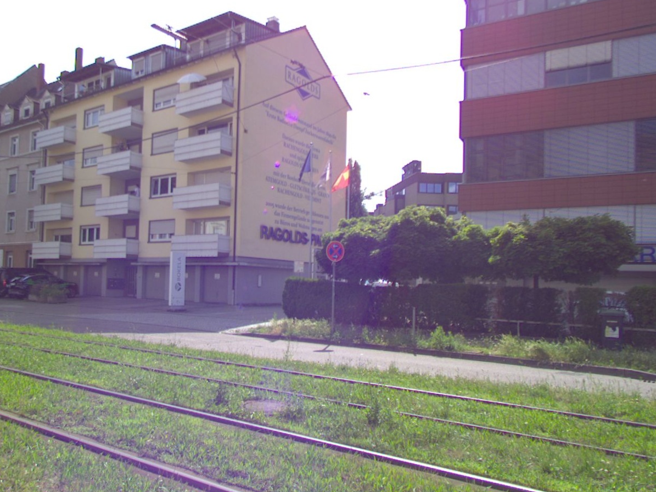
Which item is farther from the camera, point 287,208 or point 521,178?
point 287,208

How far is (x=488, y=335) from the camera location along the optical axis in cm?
1769

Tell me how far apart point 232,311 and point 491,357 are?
55.8 feet

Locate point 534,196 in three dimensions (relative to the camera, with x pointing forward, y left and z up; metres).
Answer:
(31.82, -11.04, 2.57)

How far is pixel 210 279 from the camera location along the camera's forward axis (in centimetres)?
3161

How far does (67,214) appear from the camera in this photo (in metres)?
38.4

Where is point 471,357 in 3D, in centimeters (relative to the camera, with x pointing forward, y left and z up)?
(1376, -337, -260)

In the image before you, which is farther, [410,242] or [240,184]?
[240,184]

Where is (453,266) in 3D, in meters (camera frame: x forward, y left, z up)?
(18.68, -4.00, -0.65)

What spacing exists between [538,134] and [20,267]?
3855 centimetres

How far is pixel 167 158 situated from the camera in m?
33.8

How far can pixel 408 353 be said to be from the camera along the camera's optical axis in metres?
14.5

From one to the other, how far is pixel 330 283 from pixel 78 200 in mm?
26076

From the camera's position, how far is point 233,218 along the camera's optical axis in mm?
30665

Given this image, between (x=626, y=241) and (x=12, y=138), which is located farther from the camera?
(x=12, y=138)

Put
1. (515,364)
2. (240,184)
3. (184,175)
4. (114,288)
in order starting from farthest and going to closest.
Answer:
(114,288), (184,175), (240,184), (515,364)

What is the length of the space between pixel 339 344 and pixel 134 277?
25449 millimetres

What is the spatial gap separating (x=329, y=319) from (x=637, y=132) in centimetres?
2009

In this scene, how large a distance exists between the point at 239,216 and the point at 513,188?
15.2 m

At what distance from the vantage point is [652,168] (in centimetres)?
3004

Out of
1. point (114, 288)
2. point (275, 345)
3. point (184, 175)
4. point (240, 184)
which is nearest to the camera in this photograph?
point (275, 345)

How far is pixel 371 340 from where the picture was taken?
15483 millimetres

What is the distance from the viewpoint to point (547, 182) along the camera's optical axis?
3165 centimetres
